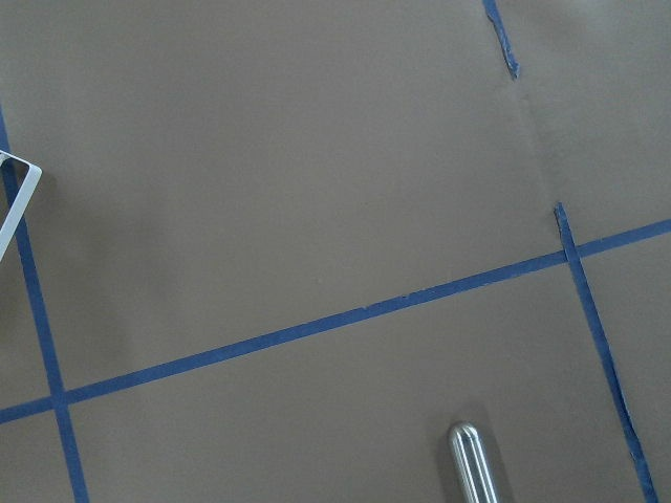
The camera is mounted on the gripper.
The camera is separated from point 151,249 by 15 in.
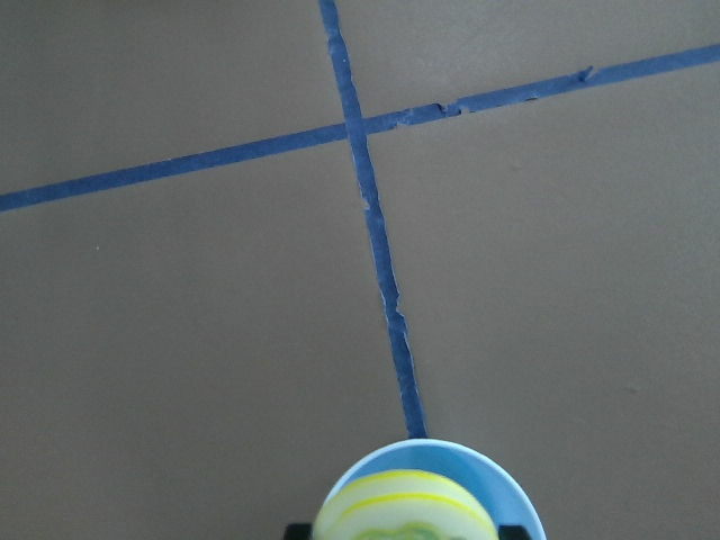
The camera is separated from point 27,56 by 12 in.
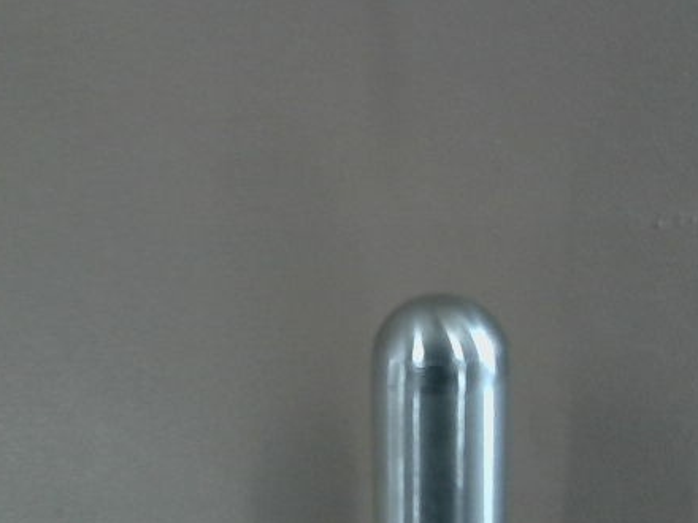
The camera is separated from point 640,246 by 7 in.
